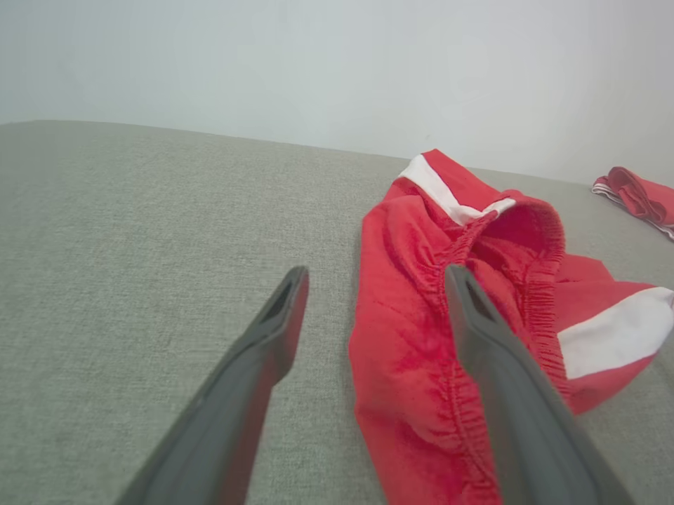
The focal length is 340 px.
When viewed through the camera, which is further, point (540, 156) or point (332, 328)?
point (540, 156)

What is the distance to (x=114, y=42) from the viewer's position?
0.515m

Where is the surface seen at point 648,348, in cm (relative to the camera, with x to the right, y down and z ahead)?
(18.9, 5.8, 18.0)

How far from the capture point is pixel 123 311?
0.194m

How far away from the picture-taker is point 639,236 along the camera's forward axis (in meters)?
0.354

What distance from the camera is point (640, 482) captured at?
0.484 feet

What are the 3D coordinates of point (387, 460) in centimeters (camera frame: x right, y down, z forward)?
(2.3, 9.4, 14.6)

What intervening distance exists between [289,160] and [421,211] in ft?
0.600

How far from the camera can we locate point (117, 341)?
0.181 metres

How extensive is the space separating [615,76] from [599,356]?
651 millimetres

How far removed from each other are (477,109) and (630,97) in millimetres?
309

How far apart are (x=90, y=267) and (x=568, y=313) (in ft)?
0.971

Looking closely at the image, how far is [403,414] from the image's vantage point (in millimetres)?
152

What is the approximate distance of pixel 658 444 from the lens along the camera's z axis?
16.2cm

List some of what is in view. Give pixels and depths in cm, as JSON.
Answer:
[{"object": "garment", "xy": [400, 281], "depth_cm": 21.1}]

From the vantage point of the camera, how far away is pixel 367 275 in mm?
217

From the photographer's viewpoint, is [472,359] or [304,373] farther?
[304,373]

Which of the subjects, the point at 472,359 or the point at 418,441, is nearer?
the point at 472,359
